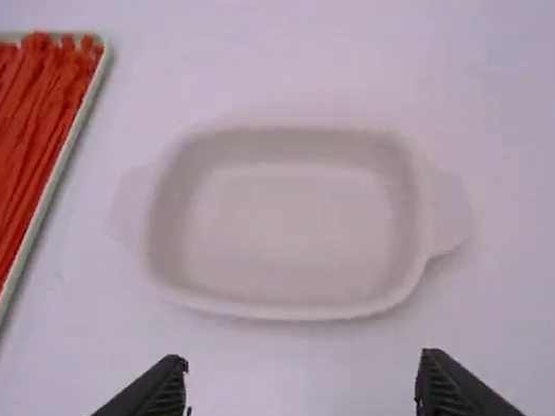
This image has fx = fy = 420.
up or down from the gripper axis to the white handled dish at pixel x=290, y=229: Down.
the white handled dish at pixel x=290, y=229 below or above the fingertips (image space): Above.
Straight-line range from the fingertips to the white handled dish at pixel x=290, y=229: 21.7cm.
